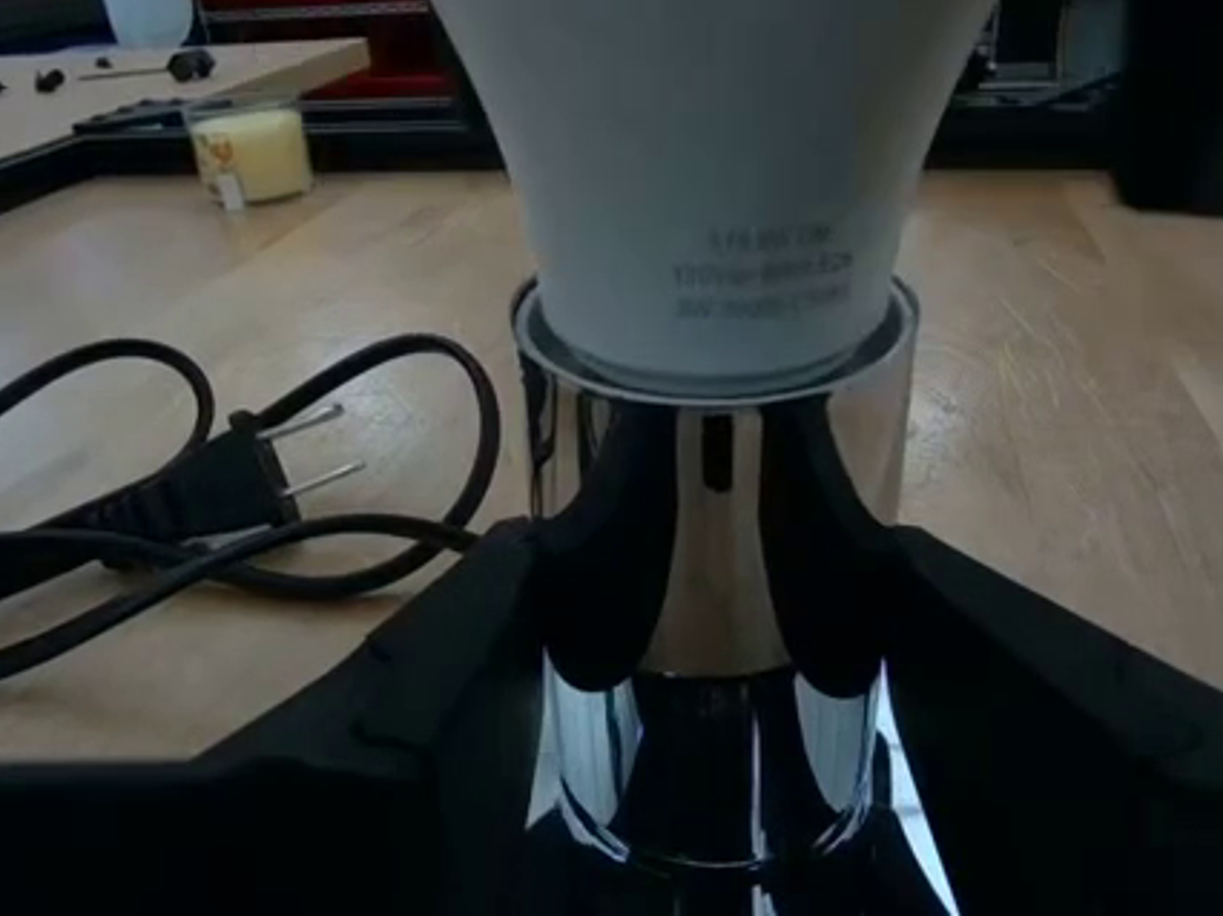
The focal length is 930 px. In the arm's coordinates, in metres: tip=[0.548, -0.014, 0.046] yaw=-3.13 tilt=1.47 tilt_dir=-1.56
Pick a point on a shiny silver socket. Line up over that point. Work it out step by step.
Shiny silver socket: at (710, 558)
Where the gripper would land: (715, 840)
Offset right in the image ≈ -0.003 m
Offset up in the image ≈ -0.019 m (measured parallel to the ground, though from here the point appears above the landing spot)
Image right, in the arm's axes = (cos(yaw), sin(yaw)) = (cos(-3.13), sin(-3.13)) = (-1.000, -0.012)
Image up, in the arm's axes = (-sin(yaw), cos(yaw)) = (0.012, -1.000)
Move = offset right × image right + offset up × image up = -0.003 × (-1.000, -0.012) + (-0.019) × (0.012, -1.000) = (0.003, 0.019) m
New position = tip + move = (0.548, -0.014) + (0.003, 0.019) = (0.551, 0.005) m
Length of the move = √(0.003² + 0.019²) = 0.019 m
Lined up to begin with (within 0.02 m)? 0.019 < 0.02, so yes
